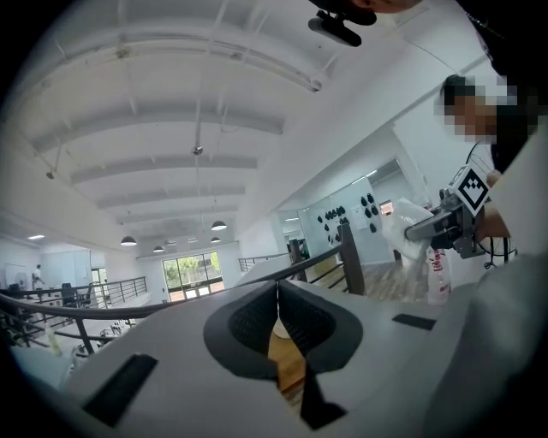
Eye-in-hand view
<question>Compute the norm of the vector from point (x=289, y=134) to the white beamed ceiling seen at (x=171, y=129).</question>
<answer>2.3 metres.</answer>
